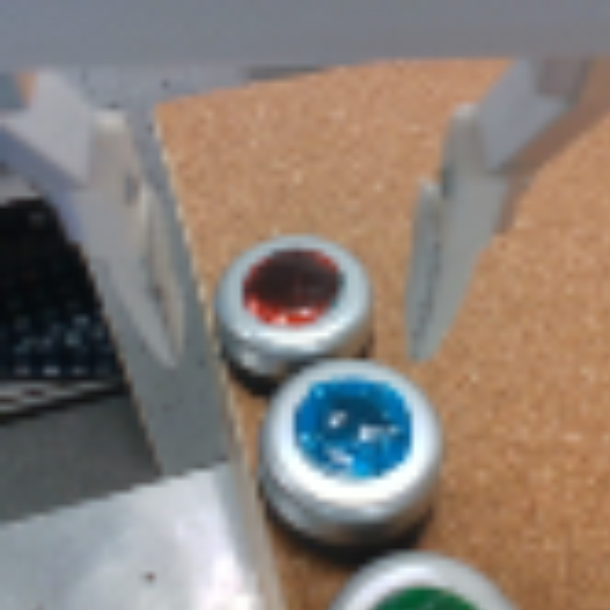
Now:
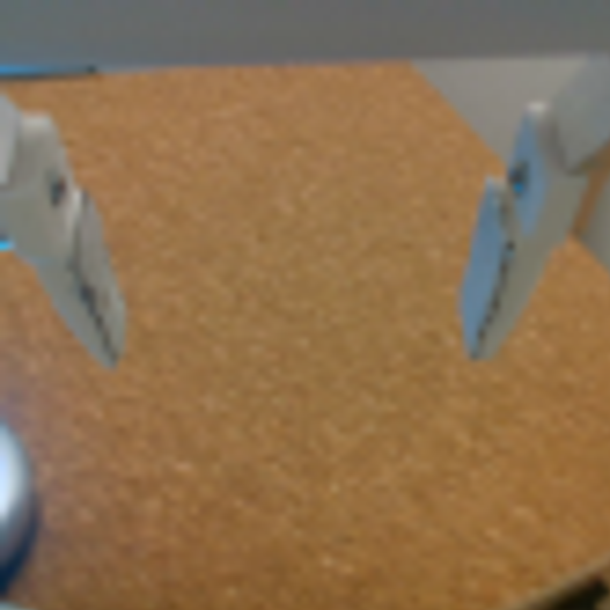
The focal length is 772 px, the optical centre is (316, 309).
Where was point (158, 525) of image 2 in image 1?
[551, 491]
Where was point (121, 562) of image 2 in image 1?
[519, 523]
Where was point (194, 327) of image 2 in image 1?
[560, 294]
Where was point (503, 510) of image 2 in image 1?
out of view
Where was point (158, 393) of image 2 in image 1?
[531, 360]
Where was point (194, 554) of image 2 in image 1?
[593, 524]
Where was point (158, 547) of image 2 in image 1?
[554, 512]
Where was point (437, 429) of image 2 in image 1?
out of view
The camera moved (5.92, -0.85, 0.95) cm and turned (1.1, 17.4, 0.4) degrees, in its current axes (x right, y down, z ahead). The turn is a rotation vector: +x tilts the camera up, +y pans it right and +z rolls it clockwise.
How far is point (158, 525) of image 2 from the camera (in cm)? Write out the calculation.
In image 1: (551, 491)
Lens distortion: small
Without the rotation = (551, 491) rotated by (-1.1, -17.4, -0.4) degrees = (311, 498)
Parallax in x = 311 − 158 = 153 px
Pixels from centre = 311 − 316 = -5 px
Depth = (focal length × move right − pixels from centre × move ahead) / parallax = (772 × 5.92 − (-5) × 0.95) / 153 = (4570.24 − (-4.75)) / 153 = 4574.99 / 153 = 29.9 cm
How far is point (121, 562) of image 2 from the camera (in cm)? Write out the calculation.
In image 1: (519, 523)
Lens distortion: small
Without the rotation = (519, 523) rotated by (-1.1, -17.4, -0.4) degrees = (282, 531)
Parallax in x = 282 − 121 = 161 px
Pixels from centre = 282 − 316 = -34 px
Depth = (focal length × move right − pixels from centre × move ahead) / parallax = (772 × 5.92 − (-34) × 0.95) / 161 = (4570.24 − (-32.3)) / 161 = 4602.54 / 161 = 28.6 cm
